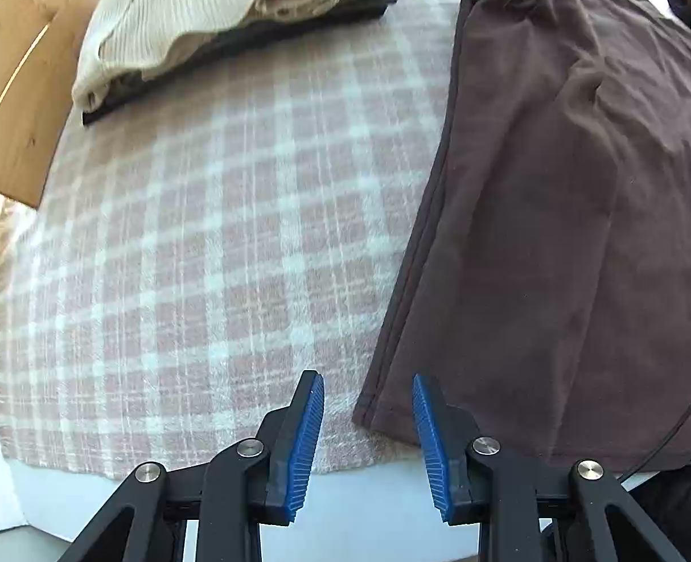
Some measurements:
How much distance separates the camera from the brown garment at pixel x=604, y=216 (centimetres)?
20.7 cm.

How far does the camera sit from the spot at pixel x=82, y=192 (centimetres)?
26.9 cm.

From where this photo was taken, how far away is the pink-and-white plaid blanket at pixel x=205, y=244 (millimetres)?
232 mm.

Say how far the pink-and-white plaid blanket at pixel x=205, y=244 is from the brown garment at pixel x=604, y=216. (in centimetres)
29.3 cm.

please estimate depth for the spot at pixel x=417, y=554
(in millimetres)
174 mm.

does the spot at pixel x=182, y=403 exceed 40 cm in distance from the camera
Nope.

